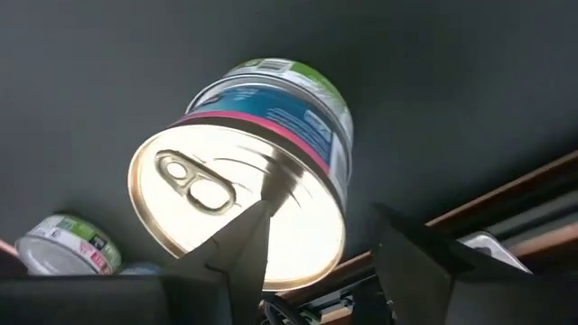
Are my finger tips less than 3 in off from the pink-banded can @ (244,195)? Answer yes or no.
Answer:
yes
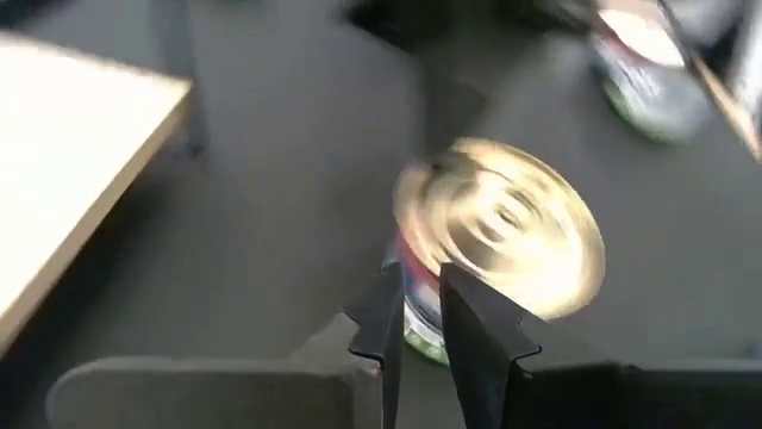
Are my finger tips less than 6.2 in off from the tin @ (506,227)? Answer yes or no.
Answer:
yes
